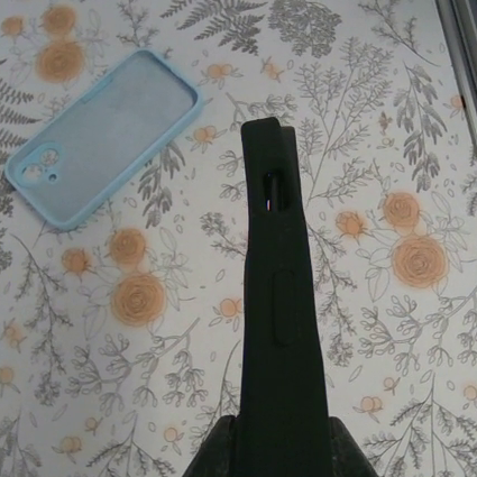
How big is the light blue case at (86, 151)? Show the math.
Actual span ≈ 15.4 cm
Edges: (31, 202), (176, 72)
Span in the image = sqrt((176 - 31)^2 + (202 - 72)^2) = 195 px
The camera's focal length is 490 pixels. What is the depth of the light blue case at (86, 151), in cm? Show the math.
Depth = focal length * actual span / span in the image = 490 * 15.4 / 195 = 38.7 cm
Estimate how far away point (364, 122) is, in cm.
37.9
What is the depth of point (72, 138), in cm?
38.0
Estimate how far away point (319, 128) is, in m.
0.379
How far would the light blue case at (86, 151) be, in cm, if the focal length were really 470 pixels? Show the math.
Depth = focal length * actual span / span in the image = 470 * 15.4 / 195 = 37.1 cm
